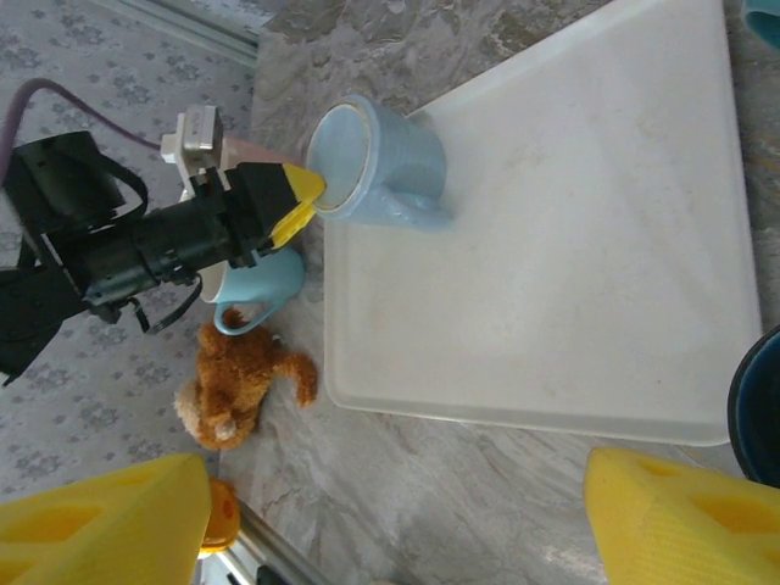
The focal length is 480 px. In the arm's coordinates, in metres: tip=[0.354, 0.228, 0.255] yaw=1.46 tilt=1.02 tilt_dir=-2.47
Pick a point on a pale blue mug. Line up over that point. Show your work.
Pale blue mug: pixel (380, 163)
Where the gripper would land: (739, 415)
Error right in the picture ≈ -0.181 m
Error up in the picture ≈ 0.185 m
Picture right, in the arm's axes = (cos(yaw), sin(yaw)) = (cos(1.46), sin(1.46)) = (0.111, 0.994)
Picture up, in the arm's axes = (-sin(yaw), cos(yaw)) = (-0.994, 0.111)
Move = error right · picture right + error up · picture up = -0.181 · (0.111, 0.994) + 0.185 · (-0.994, 0.111) = (-0.204, -0.159) m
New position = tip + move = (0.354, 0.228) + (-0.204, -0.159) = (0.150, 0.069) m
Length of the move = √((-0.204)² + (-0.159)²) = 0.259 m
Lined up to begin with (within 0.02 m)? 0.259 ≥ 0.02, so no
